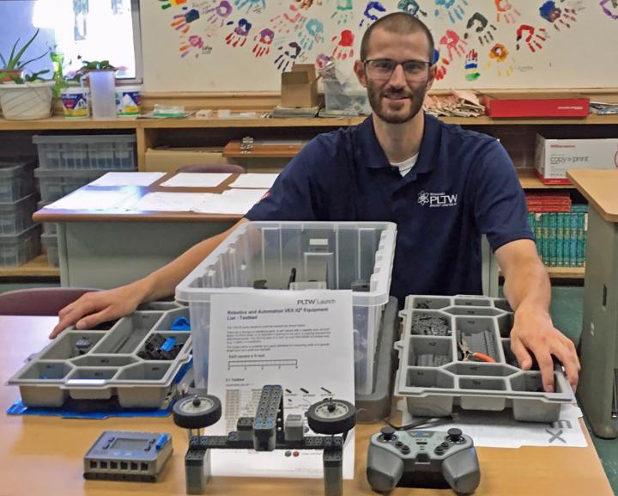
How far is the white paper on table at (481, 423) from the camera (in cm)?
116.5
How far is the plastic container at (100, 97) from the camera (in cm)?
408.6
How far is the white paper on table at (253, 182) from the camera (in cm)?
325.4
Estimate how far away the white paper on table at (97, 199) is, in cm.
298.2
